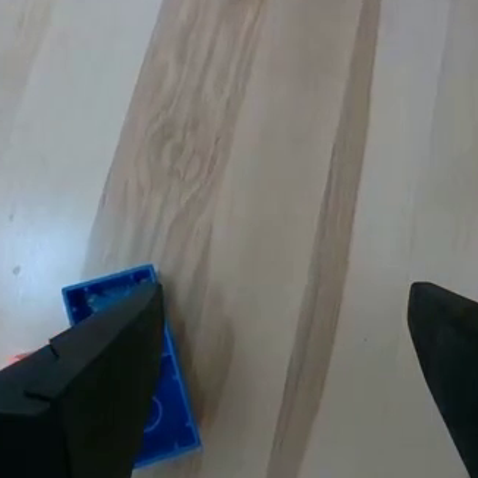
Operator: Which way is the blue block from the gripper, left or right?
Robot: Left
Operator: Q: Based on the wrist camera image, which vertical direction must the end effector shift to point directly at the blue block?
Robot: Down
Operator: What is the distance between the camera and the blue block (centimetres)?
Robot: 16.1 cm
